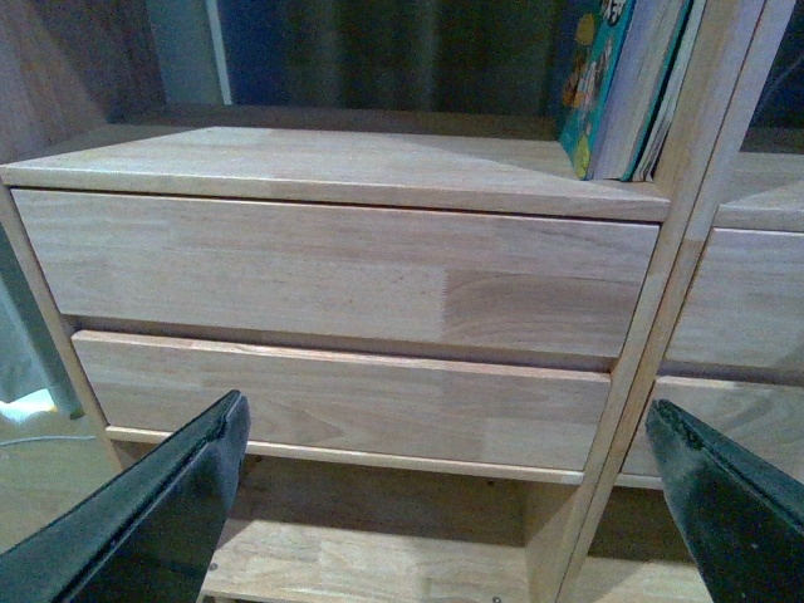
How long is it, the drawer fronts? (Unit: centimeters)
Answer: Around 55 centimeters
